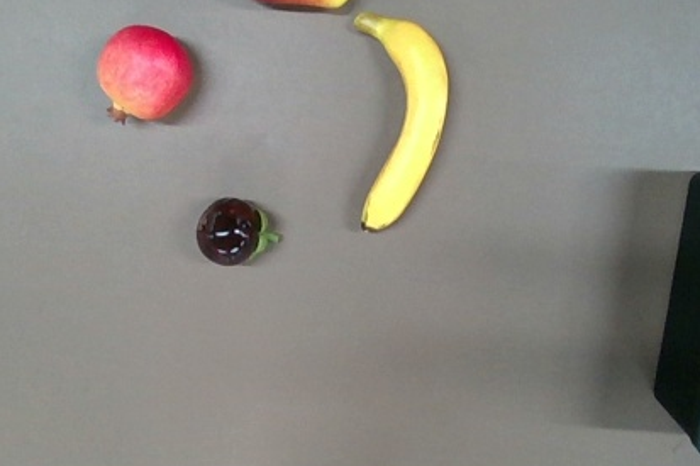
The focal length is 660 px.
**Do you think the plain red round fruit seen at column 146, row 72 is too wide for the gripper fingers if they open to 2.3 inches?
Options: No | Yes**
Yes

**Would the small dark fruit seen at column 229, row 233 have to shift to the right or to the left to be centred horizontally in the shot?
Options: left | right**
right

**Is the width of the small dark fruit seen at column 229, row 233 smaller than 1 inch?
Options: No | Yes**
No

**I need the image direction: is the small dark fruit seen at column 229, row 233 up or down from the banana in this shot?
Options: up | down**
down

